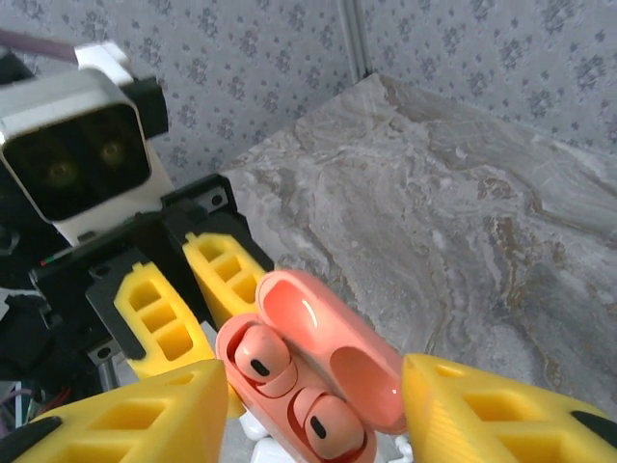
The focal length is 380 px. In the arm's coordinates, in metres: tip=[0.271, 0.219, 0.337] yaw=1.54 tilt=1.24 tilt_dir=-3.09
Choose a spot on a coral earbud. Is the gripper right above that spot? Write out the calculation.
Coral earbud: at (333, 428)
Going straight down, the gripper lands at: (326, 396)
Gap right in the picture ~ 0.001 m
Gap up in the picture ~ -0.008 m
Picture right, in the arm's axes = (cos(yaw), sin(yaw)) = (cos(1.54), sin(1.54)) = (0.031, 1.000)
Picture up, in the arm's axes = (-sin(yaw), cos(yaw)) = (-1.000, 0.031)
Move = gap right * picture right + gap up * picture up = 0.001 * (0.031, 1.000) + (-0.008) * (-1.000, 0.031) = (0.008, 0.001) m
Target = tip + move = (0.271, 0.219) + (0.008, 0.001) = (0.279, 0.220) m
Distance to move = sqrt(0.008**2 + 0.001**2) = 0.008 m
Lined up (within 0.02 m)? 0.008 < 0.02, so yes
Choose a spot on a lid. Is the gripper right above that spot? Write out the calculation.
Lid: at (299, 306)
Going straight down, the gripper lands at: (326, 396)
Gap right in the picture ~ -0.005 m
Gap up in the picture ~ 0.022 m
Picture right, in the arm's axes = (cos(yaw), sin(yaw)) = (cos(1.54), sin(1.54)) = (0.031, 1.000)
Picture up, in the arm's axes = (-sin(yaw), cos(yaw)) = (-1.000, 0.031)
Move = gap right * picture right + gap up * picture up = -0.005 * (0.031, 1.000) + 0.022 * (-1.000, 0.031) = (-0.022, -0.004) m
Target = tip + move = (0.271, 0.219) + (-0.022, -0.004) = (0.249, 0.215) m
Distance to move = sqrt((-0.022)**2 + (-0.004)**2) = 0.022 m
Lined up (within 0.02 m)? 0.022 >= 0.02, so no
